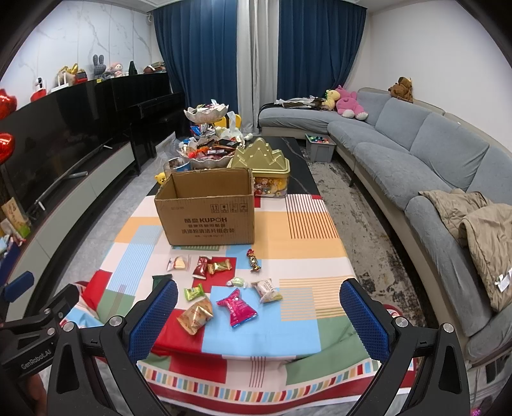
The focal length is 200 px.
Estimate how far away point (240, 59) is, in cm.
199.8
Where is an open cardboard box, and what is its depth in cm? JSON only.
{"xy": [208, 208], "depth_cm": 42.6}
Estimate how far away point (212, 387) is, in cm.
29.7
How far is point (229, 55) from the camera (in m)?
1.96
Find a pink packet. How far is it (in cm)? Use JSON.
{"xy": [237, 308], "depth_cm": 35.3}
